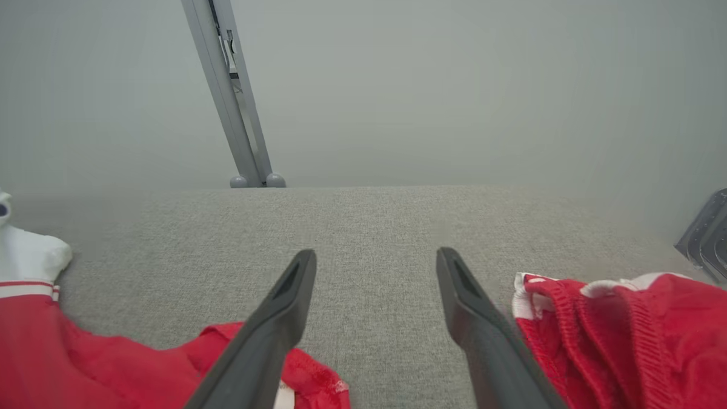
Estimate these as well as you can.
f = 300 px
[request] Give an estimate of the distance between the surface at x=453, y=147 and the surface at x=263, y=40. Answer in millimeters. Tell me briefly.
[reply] Approximately 389 millimeters.
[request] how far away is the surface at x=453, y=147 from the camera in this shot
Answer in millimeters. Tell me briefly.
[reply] I'd estimate 597 millimeters.
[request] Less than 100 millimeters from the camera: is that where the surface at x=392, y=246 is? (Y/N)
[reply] N
